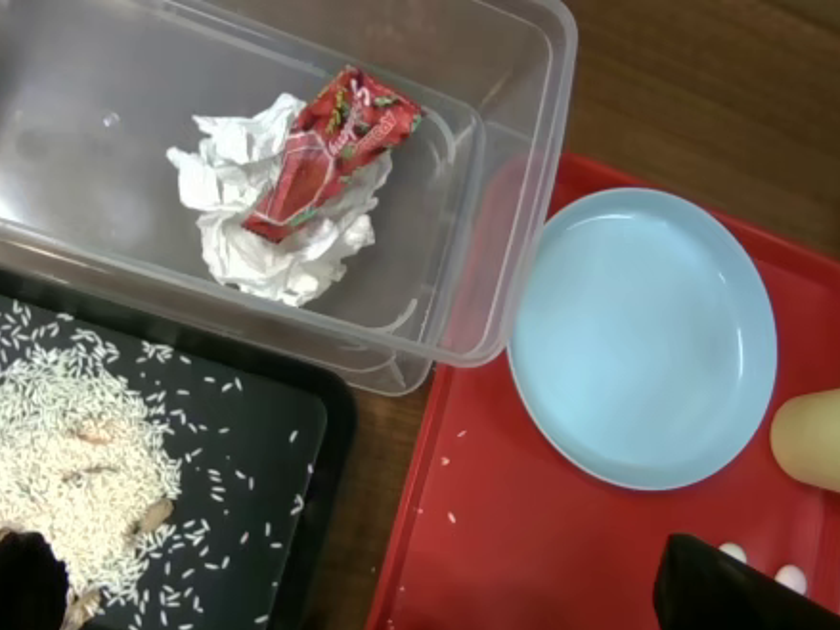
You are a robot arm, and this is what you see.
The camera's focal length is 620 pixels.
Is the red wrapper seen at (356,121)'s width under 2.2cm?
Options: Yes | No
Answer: No
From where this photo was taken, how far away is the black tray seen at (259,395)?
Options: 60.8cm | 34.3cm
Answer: 34.3cm
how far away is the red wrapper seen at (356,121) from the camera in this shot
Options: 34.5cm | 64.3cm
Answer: 34.5cm
